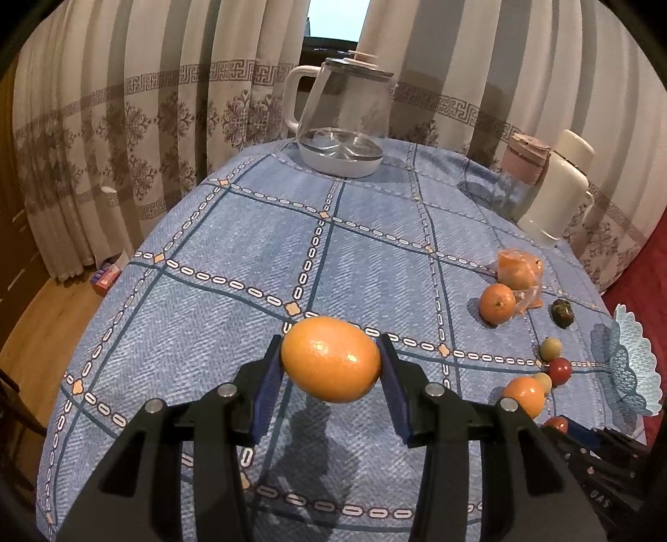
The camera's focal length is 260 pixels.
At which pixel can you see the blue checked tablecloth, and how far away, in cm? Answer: (250,250), 22.1 cm
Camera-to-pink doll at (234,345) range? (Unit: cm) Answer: not in frame
